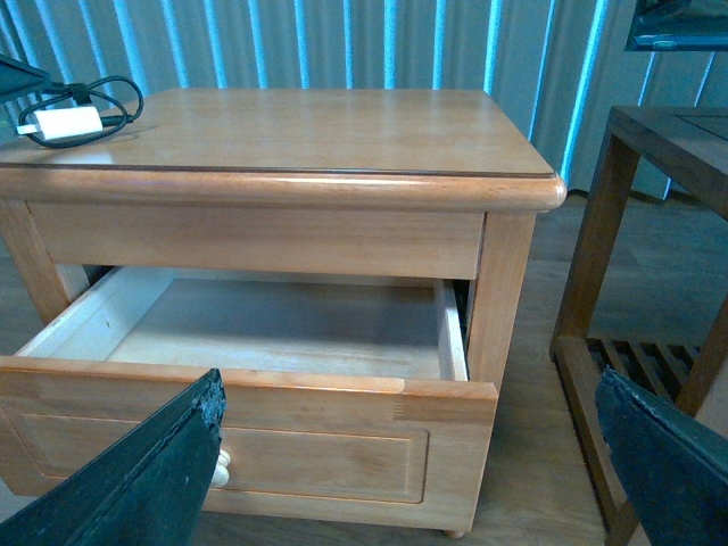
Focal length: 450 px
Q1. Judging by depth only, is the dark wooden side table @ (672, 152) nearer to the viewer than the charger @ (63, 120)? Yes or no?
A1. No

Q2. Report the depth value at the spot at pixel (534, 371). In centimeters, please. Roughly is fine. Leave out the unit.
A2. 86

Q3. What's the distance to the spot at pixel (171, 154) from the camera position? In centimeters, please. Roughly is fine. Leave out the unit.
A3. 37

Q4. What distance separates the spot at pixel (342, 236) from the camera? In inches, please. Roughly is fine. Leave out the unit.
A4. 14

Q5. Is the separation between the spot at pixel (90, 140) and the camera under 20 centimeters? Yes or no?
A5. No

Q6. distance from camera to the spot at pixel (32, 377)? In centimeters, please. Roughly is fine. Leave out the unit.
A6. 29

